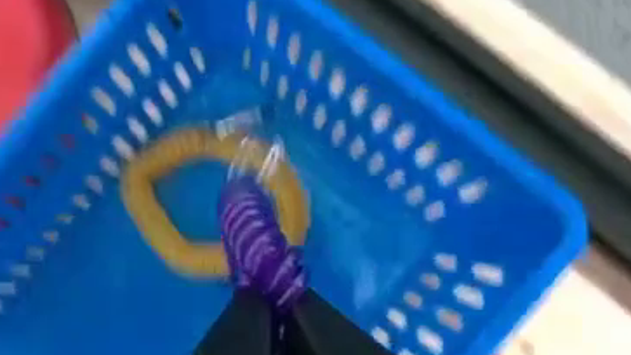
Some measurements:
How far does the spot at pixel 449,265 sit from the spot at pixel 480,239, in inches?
Best guess: 0.6 in.

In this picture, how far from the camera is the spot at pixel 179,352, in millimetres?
Around 168 mm.

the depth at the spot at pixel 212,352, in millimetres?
74 mm from the camera.

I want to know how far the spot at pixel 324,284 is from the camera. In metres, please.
Close to 0.174 m.

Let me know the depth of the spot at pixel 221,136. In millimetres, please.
About 169 mm from the camera.

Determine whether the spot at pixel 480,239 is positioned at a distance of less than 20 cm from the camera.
yes

